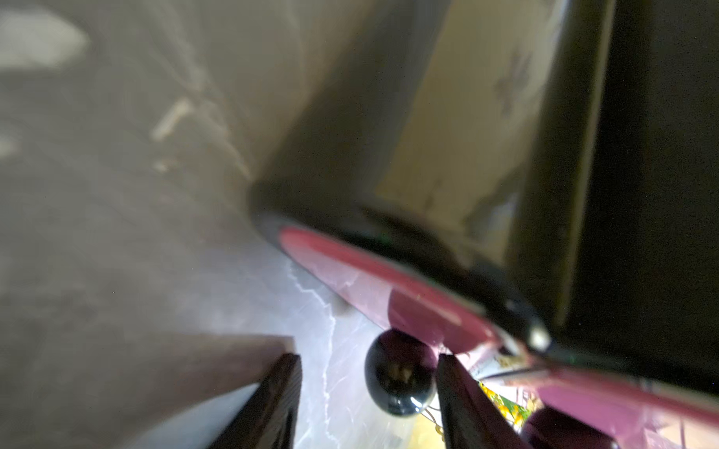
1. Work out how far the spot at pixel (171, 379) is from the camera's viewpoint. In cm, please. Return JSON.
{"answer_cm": 5.9}
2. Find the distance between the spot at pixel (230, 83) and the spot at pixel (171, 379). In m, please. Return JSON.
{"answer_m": 0.061}
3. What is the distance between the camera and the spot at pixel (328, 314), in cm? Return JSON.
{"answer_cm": 11.5}
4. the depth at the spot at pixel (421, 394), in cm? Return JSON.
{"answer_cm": 10.1}
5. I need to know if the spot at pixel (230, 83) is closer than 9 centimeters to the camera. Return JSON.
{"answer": true}
